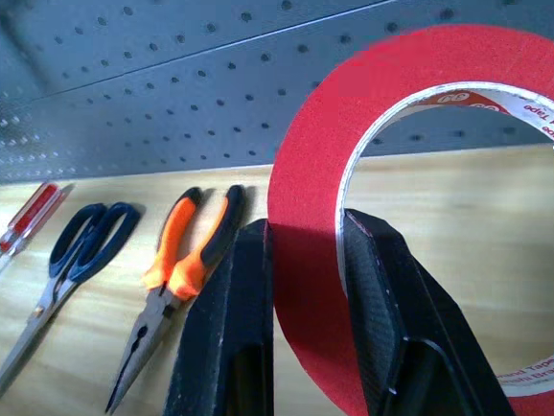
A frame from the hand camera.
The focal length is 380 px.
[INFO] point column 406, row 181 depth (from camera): 22.8 cm
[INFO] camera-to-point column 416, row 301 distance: 6.6 cm
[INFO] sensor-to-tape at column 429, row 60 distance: 10.2 cm
